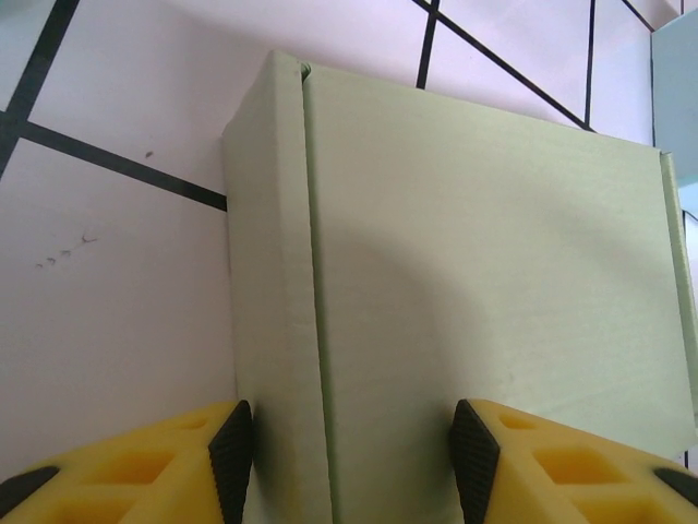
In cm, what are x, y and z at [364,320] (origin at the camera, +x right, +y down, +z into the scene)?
(0.4, 1.1, 8.7)

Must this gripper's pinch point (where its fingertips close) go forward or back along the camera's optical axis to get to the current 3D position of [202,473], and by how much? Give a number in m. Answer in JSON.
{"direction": "back", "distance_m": 0.027}

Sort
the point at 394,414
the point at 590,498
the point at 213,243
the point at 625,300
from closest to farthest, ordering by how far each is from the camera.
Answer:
1. the point at 590,498
2. the point at 394,414
3. the point at 213,243
4. the point at 625,300

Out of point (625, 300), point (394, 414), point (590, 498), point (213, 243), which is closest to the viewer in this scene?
point (590, 498)

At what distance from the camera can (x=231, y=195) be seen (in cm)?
10.7

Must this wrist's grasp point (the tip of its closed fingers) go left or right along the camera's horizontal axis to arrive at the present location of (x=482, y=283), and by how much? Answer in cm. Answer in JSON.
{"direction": "right", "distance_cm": 3.2}

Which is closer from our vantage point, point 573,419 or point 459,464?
point 459,464

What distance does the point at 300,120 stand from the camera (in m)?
0.087

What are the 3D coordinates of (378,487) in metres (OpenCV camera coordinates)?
(0.006, 0.043, 0.083)

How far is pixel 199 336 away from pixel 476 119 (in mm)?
90

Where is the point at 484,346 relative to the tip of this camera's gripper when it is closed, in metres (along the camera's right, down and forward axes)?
(0.032, -0.014, 0.010)

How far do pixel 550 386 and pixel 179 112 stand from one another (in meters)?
0.118

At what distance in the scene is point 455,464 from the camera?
9.3cm

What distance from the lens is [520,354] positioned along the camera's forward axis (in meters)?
0.109

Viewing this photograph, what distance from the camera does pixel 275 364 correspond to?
8.3 cm

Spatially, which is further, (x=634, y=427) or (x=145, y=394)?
(x=634, y=427)

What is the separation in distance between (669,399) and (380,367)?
117 mm

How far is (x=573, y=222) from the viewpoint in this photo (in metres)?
0.130

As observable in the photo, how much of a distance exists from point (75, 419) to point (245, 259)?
0.158ft

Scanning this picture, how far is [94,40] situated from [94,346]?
0.231 ft

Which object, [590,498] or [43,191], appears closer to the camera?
[590,498]

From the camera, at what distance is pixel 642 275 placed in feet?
0.482

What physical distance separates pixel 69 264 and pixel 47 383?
25 mm

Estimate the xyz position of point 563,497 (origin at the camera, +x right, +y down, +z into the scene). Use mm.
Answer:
(29, 31, 57)

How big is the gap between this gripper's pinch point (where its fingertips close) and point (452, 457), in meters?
0.025

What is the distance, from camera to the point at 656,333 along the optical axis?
14.5 centimetres

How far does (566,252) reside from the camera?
0.126 m
